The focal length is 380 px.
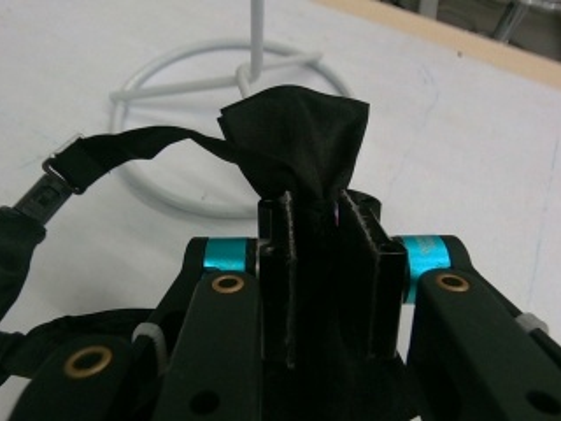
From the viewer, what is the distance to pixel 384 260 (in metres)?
0.075

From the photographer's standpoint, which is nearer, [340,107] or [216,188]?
[340,107]

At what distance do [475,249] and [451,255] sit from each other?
104mm

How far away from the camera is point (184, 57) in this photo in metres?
0.237

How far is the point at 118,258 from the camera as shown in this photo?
0.160m

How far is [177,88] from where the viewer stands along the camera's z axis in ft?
0.720

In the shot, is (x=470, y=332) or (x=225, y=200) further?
(x=225, y=200)

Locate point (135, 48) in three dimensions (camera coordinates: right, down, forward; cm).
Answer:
(-9.2, -10.4, 24.1)

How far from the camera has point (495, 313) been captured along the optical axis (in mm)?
61

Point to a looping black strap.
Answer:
(2, 255)

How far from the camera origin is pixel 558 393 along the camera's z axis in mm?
46

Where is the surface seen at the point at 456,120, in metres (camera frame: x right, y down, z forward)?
(0.102, -0.052, 0.220)

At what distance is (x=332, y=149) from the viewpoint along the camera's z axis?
0.099m

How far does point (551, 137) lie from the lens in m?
0.217

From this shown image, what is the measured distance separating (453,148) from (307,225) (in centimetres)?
14.7

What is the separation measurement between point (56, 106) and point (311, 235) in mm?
185

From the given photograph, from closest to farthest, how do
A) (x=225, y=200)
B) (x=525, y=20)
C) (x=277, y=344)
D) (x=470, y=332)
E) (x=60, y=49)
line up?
(x=470, y=332)
(x=277, y=344)
(x=225, y=200)
(x=60, y=49)
(x=525, y=20)

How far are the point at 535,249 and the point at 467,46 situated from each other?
19.3cm
